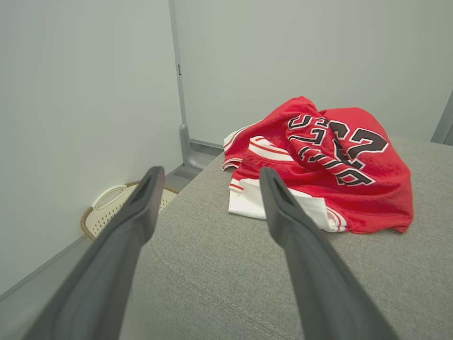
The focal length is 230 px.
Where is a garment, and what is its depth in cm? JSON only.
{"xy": [327, 165], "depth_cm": 29.5}
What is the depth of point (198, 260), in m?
0.266
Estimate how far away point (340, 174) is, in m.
0.286
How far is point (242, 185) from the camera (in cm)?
32.0
